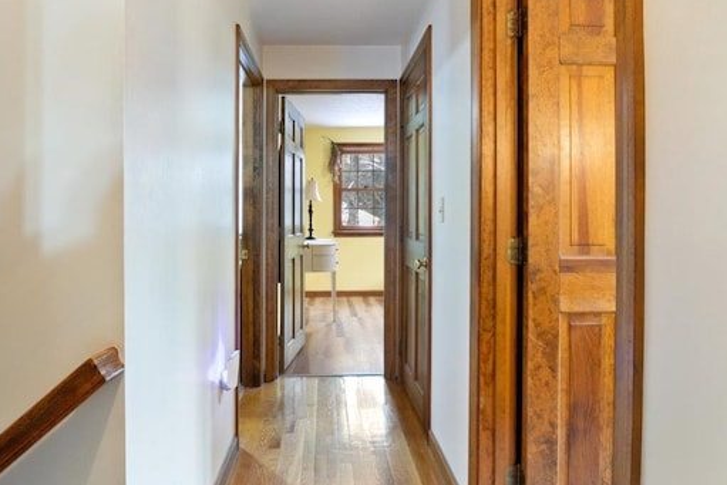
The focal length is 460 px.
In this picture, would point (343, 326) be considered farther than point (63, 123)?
Yes

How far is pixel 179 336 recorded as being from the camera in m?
1.40

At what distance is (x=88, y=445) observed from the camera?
3.25ft

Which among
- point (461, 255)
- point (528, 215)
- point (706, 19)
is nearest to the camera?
point (706, 19)

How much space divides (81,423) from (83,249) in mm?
385

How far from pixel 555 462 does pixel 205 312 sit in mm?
1326

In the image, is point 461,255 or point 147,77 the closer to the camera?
point 147,77

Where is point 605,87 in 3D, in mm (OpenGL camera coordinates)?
(786, 510, -1531)

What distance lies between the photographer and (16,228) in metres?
0.97

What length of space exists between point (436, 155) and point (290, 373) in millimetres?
2044

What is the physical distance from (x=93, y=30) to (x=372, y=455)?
2143 mm

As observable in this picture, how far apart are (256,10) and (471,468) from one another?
2.56 m

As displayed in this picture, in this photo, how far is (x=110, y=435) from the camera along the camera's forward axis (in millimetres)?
994

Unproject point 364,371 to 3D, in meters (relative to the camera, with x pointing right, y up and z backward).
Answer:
(0.00, -0.98, -3.53)

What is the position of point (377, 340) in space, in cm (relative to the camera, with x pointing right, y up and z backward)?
(12, -92, -438)

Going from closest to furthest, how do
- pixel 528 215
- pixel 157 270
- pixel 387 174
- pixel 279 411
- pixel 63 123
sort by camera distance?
pixel 63 123 < pixel 157 270 < pixel 528 215 < pixel 279 411 < pixel 387 174

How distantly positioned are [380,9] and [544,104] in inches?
58.8

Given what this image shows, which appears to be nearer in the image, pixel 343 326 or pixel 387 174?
pixel 387 174

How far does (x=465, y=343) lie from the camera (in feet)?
5.86

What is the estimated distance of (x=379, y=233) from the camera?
20.9ft

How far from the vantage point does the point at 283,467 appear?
2.19 meters

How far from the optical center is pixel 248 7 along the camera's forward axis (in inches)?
99.0

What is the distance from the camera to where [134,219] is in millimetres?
1030
